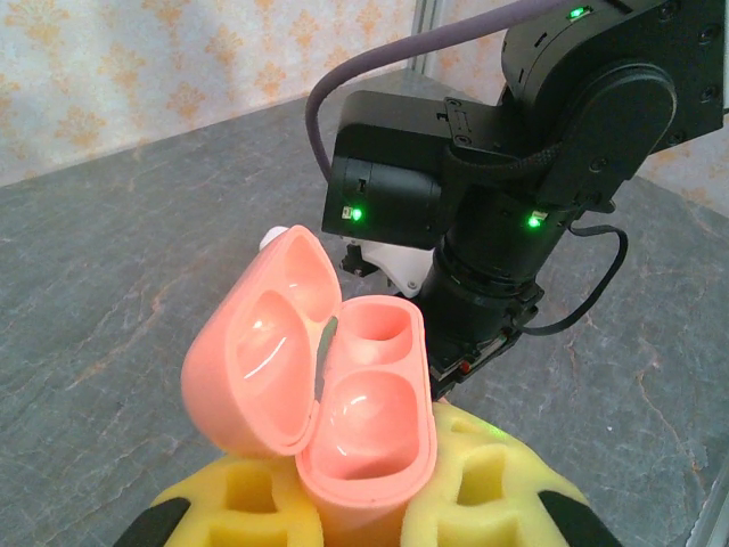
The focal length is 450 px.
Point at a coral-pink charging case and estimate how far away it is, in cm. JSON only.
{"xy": [362, 443], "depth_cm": 7.2}
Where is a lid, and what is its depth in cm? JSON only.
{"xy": [254, 369], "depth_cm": 6.8}
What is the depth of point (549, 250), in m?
0.226
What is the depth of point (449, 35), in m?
0.153
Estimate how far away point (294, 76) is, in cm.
73.6
